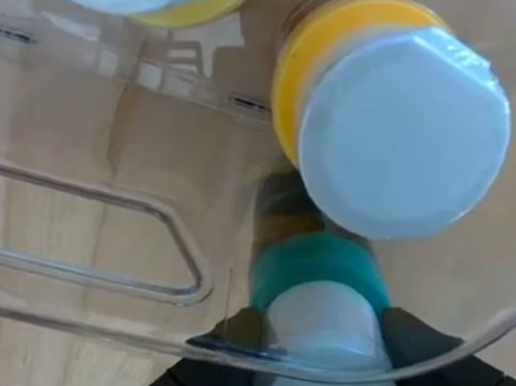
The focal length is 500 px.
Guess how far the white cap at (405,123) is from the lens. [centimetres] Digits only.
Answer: 6.2
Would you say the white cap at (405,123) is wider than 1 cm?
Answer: yes
